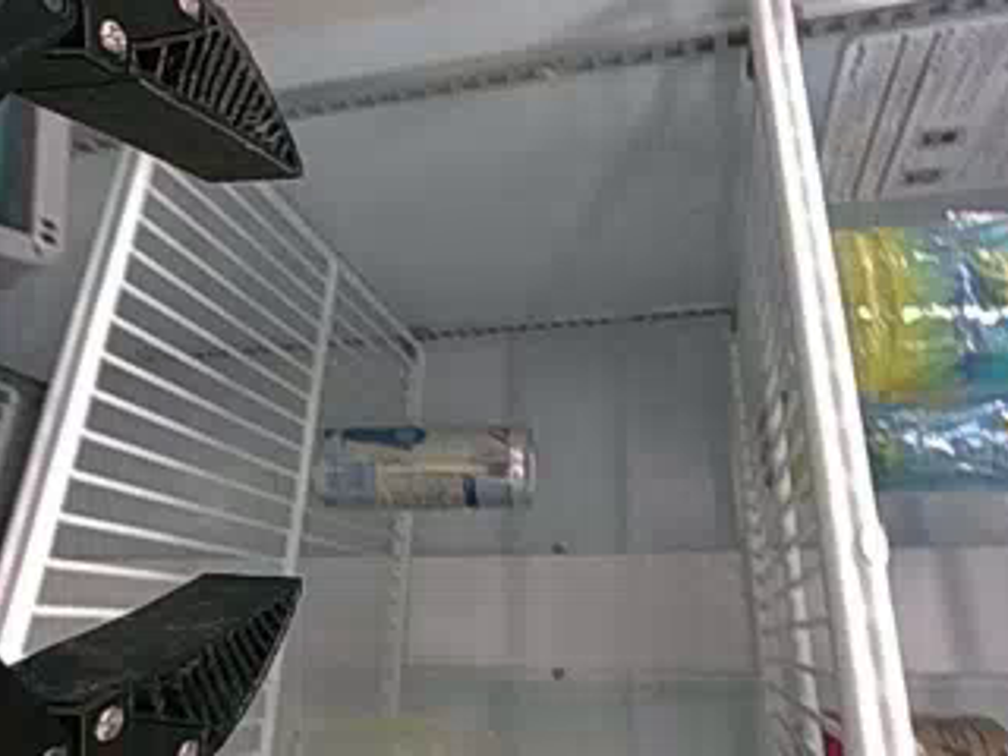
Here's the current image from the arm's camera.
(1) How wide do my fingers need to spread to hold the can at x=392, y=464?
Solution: 4.8 cm
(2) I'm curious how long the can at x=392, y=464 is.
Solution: 12.9 cm
